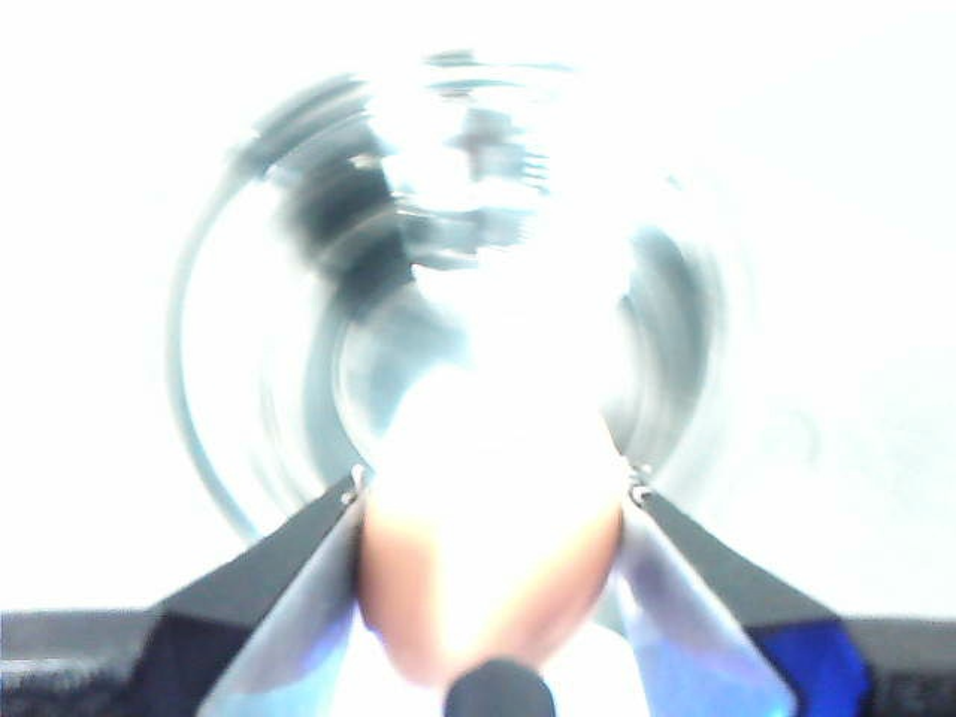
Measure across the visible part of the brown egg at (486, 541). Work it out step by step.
Physical size ≈ 4.6 cm
Endpoints: (367, 515), (608, 568)
Size in pixels = √((608 - 367)² + (568 - 515)²) = 247 px
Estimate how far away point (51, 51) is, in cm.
45.6
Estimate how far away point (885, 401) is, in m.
0.376
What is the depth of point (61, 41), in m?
0.458
